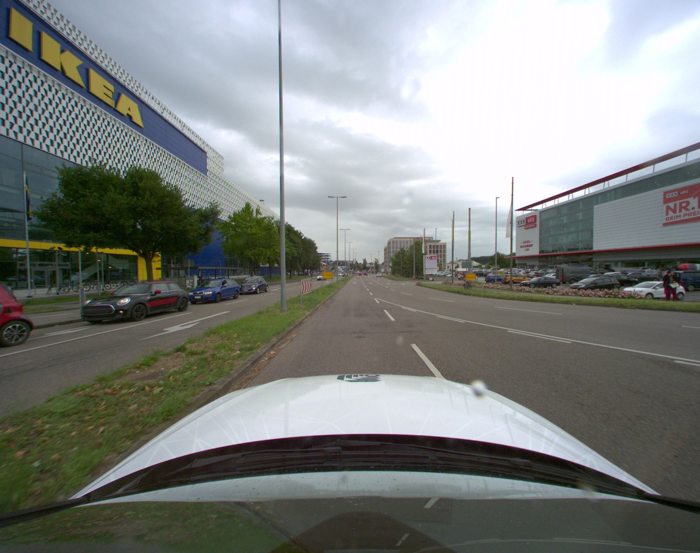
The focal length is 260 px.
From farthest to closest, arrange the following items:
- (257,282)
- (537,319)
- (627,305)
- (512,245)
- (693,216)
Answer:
(693,216) > (512,245) > (257,282) > (627,305) > (537,319)

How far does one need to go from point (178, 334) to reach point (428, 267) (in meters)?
55.9

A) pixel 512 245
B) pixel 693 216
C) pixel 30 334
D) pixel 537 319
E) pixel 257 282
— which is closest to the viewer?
pixel 30 334

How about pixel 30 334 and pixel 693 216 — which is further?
pixel 693 216

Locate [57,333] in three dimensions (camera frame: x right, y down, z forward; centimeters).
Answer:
(-889, 171, 782)

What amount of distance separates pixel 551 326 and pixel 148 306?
13862 mm

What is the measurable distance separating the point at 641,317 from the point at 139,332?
16395 millimetres

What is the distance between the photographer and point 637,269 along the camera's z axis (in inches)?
2351

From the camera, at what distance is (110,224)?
18.2 metres

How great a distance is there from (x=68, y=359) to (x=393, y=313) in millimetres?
9100

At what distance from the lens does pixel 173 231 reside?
73.3 ft

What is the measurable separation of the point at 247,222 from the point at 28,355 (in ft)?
145

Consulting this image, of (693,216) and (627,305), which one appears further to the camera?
(693,216)

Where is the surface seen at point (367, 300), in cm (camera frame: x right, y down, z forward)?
(76, 157, 1645)

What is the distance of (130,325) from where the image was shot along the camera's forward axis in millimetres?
8786

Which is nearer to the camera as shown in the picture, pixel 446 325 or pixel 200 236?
pixel 446 325

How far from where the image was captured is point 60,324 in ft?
31.0

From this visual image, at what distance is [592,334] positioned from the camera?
6736 mm

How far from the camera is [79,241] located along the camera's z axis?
18.2 meters

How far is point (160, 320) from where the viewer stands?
9.57 metres

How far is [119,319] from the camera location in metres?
8.98

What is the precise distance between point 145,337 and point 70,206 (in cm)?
2028

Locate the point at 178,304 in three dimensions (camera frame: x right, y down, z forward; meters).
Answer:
(-7.86, 1.31, 11.70)
